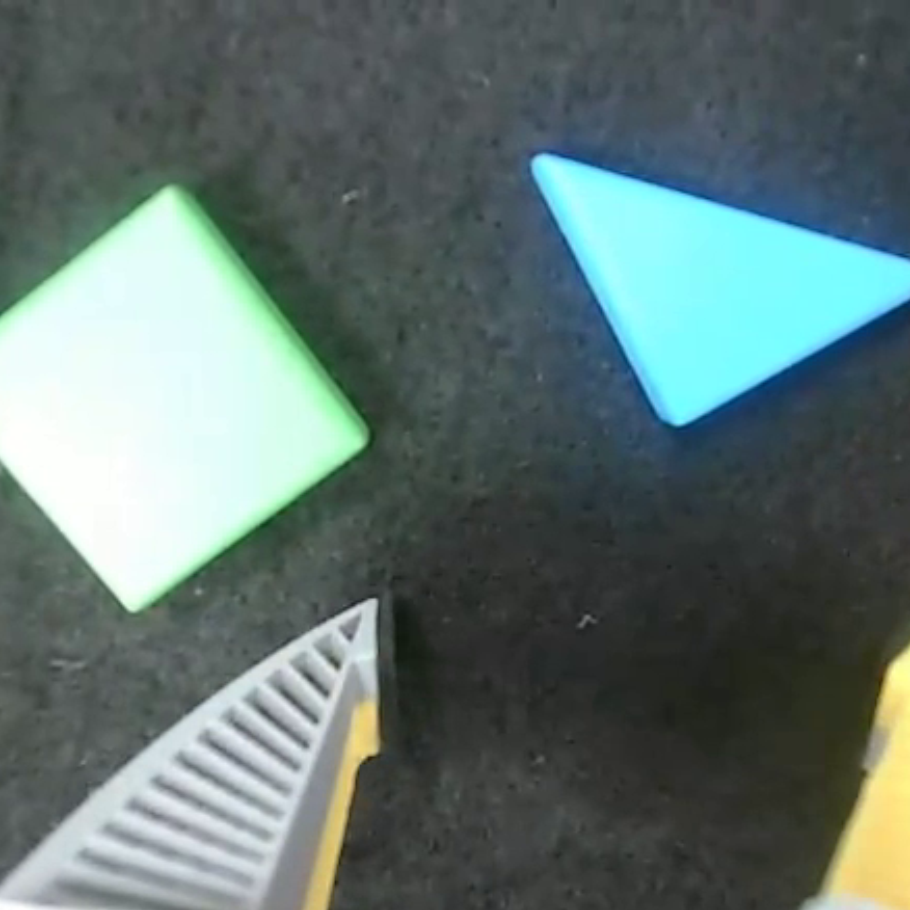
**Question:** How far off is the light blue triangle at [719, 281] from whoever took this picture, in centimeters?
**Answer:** 10.5

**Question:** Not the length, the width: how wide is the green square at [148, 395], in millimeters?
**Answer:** 35

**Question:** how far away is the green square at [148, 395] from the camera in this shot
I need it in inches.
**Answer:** 4.2

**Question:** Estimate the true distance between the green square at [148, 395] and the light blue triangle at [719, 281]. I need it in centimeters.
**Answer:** 6.5

